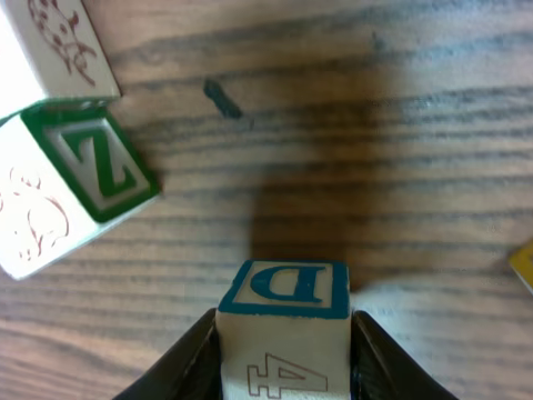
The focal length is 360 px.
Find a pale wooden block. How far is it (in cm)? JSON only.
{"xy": [51, 182], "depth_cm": 7.8}
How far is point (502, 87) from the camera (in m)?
0.086
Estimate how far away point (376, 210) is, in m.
0.099
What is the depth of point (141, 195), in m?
0.099
